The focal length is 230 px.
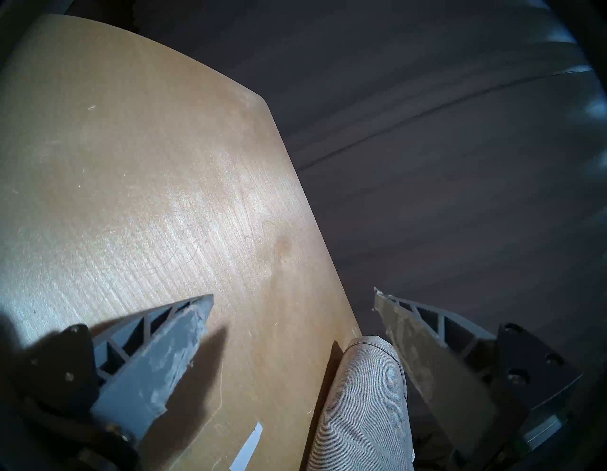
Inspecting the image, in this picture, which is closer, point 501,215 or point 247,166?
point 247,166

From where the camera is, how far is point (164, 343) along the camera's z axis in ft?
0.236

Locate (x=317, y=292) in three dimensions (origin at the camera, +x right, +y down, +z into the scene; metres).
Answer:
(0.029, 0.090, 0.352)

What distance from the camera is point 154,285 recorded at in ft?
0.438

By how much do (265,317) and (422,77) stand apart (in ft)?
3.212

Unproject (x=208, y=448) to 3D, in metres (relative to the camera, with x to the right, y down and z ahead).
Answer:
(-0.057, 0.135, 0.120)

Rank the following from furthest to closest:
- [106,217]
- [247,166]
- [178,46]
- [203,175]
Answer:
1. [178,46]
2. [247,166]
3. [203,175]
4. [106,217]

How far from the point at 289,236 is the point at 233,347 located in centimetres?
18.0

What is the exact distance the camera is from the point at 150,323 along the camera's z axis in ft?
0.244

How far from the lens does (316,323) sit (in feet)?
1.032

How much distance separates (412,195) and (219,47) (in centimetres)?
107.7

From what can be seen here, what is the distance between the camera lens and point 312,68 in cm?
86.2

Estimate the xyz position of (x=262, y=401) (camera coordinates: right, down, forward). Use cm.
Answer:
(-3.0, 13.9, 17.7)

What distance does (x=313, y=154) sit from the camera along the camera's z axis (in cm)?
94.6

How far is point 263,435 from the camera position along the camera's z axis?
0.163 meters

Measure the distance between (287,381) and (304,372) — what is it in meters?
0.036

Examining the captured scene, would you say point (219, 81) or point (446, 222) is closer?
point (219, 81)

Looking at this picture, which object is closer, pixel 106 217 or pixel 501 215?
pixel 106 217

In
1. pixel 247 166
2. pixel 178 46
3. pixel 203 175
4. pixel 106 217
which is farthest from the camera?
pixel 178 46

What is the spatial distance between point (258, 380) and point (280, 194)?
0.807 ft

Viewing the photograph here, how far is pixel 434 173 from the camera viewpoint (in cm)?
82.5

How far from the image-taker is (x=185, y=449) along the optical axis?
4.22 inches

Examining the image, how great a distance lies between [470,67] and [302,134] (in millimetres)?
699
